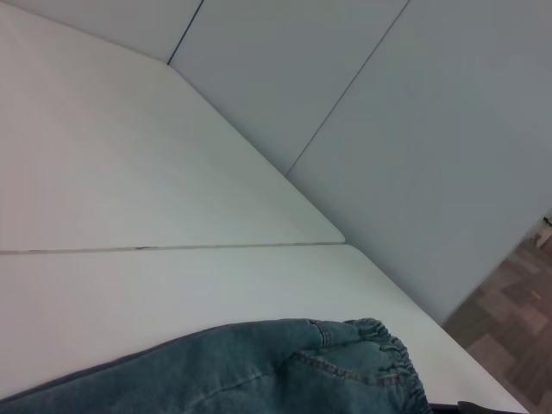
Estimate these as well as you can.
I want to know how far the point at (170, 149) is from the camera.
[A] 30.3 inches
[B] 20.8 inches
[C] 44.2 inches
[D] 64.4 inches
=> A
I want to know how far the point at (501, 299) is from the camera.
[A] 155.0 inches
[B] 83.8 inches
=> A
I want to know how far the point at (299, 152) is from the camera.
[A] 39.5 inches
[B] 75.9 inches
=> A
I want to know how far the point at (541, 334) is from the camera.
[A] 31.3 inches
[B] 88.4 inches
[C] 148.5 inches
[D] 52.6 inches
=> C
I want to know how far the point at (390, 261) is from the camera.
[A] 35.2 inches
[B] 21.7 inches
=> A
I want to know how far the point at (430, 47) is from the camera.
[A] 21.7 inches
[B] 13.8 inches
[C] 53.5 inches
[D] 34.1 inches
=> D
